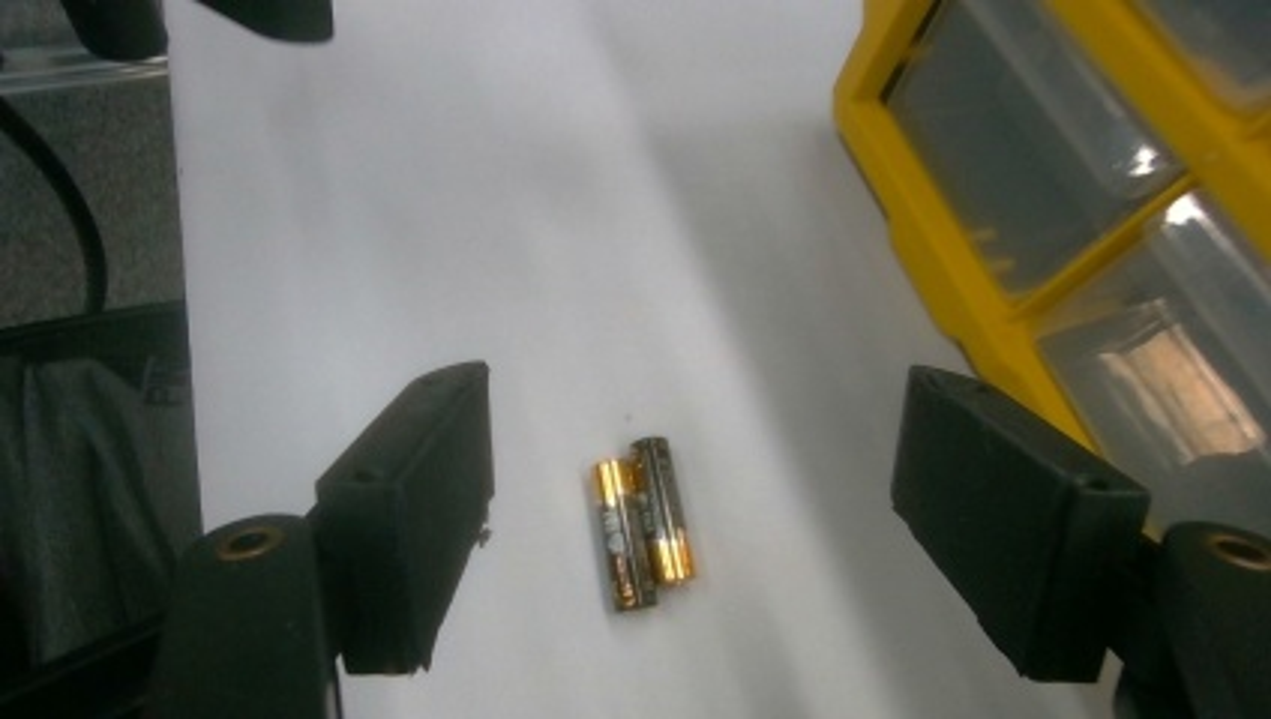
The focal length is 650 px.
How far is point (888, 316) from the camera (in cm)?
27.4
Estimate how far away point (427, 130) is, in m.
0.282
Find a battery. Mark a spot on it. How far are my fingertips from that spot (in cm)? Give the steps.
Where the fingertips would meet: at (686, 397), depth ≈ 11.2 cm
Battery: at (619, 498), depth ≈ 21.2 cm
Forward = object depth - fingertip depth = 21.2 - 11.2 = 10.0 cm
Right of the fingertips ≈ -1.4 cm
Down from the fingertips ≈ 3.9 cm
Total distance = √(forward² + right² + down²) = √(10.0² + (-1.4)² + 3.9²) = 10.8 cm
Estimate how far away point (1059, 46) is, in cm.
20.3
